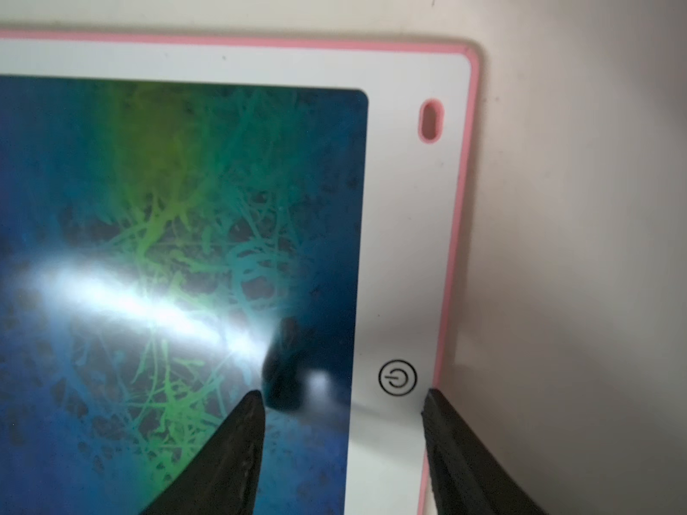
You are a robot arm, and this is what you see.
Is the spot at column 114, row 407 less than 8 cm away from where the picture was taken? nope
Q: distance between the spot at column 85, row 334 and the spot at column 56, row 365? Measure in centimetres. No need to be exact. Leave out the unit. 2
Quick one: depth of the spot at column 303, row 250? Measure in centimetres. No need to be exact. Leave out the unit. 9
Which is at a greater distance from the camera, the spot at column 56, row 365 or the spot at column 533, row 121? spot at column 56, row 365
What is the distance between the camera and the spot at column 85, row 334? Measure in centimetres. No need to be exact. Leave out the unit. 10
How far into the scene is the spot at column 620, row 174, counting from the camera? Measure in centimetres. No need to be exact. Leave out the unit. 8
